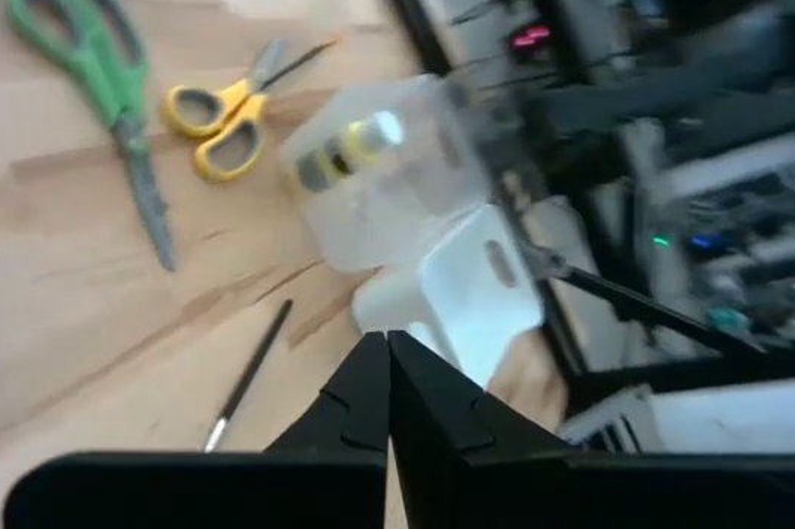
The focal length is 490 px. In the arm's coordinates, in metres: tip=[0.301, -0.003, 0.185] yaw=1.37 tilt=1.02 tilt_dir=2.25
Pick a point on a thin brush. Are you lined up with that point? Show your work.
Thin brush: pixel (250, 372)
Going straight down, the gripper lands at: (71, 405)
Offset right in the image ~ 0.108 m
Offset up in the image ~ 0.028 m
Image right, in the arm's axes = (cos(yaw), sin(yaw)) = (cos(1.37), sin(1.37)) = (0.199, 0.980)
Image up, in the arm's axes = (-sin(yaw), cos(yaw)) = (-0.980, 0.199)
Move = offset right * image right + offset up * image up = 0.108 * (0.199, 0.980) + 0.028 * (-0.980, 0.199) = (-0.006, 0.111) m
Goal = tip + move = (0.301, -0.003) + (-0.006, 0.111) = (0.295, 0.108) m
Distance to move = sqrt((-0.006)**2 + 0.111**2) = 0.111 m
Lined up (within 0.02 m)? 0.111 >= 0.02, so no
